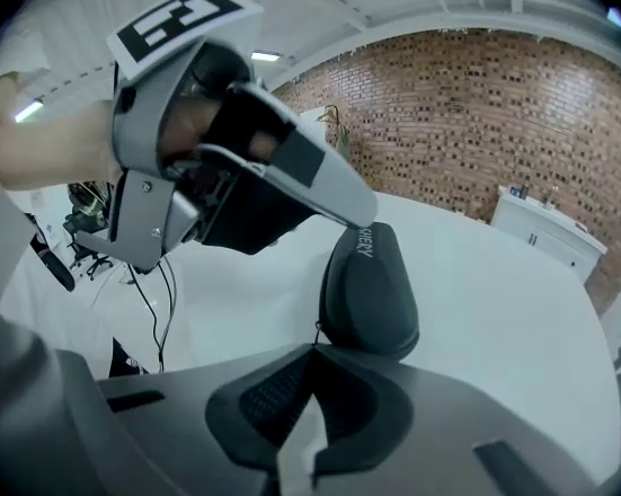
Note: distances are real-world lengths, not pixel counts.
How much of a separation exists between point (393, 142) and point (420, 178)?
0.549 m

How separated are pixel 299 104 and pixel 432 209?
3440mm

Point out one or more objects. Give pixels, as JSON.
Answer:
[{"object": "thin black pull cord", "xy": [318, 327]}]

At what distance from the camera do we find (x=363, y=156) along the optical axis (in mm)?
2186

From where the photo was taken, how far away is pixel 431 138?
1.438 m

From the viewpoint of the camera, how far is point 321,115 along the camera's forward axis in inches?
71.97

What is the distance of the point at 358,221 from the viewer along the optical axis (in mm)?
117

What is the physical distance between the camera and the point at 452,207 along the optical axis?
1.523 metres

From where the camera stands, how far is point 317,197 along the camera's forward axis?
0.363ft

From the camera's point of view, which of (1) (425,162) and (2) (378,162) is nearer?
(1) (425,162)

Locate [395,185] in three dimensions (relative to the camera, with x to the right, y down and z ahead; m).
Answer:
(1.070, -0.810, 1.993)

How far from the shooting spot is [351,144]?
226.7 centimetres

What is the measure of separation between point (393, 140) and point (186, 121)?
2.328 m

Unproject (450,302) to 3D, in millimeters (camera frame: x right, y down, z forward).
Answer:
(166, 62, 162)

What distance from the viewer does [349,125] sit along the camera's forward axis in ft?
7.045

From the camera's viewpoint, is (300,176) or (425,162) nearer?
(300,176)

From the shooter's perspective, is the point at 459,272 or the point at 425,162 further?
the point at 425,162

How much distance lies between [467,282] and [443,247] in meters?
0.093
